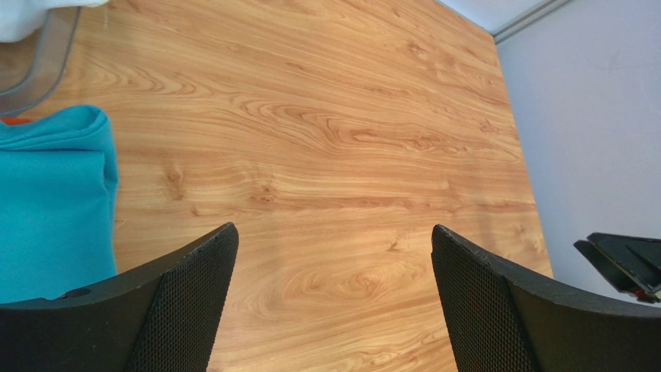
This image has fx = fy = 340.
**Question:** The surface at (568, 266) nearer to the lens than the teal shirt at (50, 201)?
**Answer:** no

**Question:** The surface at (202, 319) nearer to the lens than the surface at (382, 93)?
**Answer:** yes

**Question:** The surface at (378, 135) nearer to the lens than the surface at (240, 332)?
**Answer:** no

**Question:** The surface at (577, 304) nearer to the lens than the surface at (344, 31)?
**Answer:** yes

